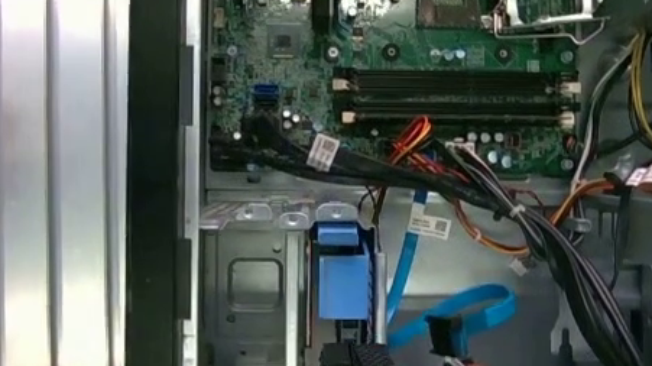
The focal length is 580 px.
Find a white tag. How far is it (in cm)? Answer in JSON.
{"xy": [428, 226], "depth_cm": 33.7}
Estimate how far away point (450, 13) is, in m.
0.379
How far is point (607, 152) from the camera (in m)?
0.385
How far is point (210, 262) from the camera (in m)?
0.389
